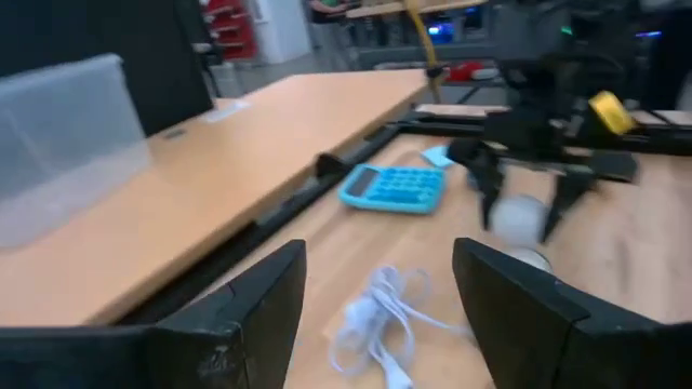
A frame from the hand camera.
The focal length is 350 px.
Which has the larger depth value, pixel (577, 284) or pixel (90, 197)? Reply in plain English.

Of pixel (577, 284) and pixel (90, 197), the one with the larger depth is pixel (90, 197).

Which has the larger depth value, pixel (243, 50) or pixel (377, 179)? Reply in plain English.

Of pixel (243, 50) and pixel (377, 179), the one with the larger depth is pixel (243, 50).

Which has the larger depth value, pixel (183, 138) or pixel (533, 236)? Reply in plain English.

Of pixel (183, 138) and pixel (533, 236), the one with the larger depth is pixel (183, 138).

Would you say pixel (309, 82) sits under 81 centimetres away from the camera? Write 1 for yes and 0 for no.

0

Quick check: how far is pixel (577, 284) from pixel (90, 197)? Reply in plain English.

distance from pixel (577, 284) to pixel (90, 197) is roughly 87.8 centimetres

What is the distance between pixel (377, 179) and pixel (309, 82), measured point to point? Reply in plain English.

Taking depth into account, pixel (377, 179) and pixel (309, 82) are 93.3 centimetres apart.

